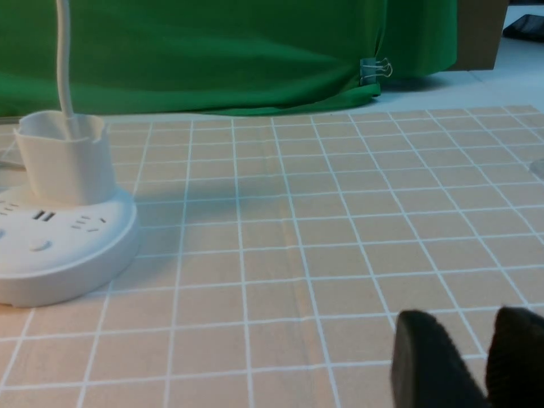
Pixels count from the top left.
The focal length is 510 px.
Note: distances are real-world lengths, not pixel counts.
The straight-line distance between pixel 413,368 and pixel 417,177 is 43.4 cm.
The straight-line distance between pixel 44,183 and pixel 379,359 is 28.1 cm.
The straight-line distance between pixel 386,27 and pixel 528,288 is 41.5 cm.
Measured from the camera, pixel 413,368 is 9.5 cm away.
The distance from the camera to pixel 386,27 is 67.0 cm.
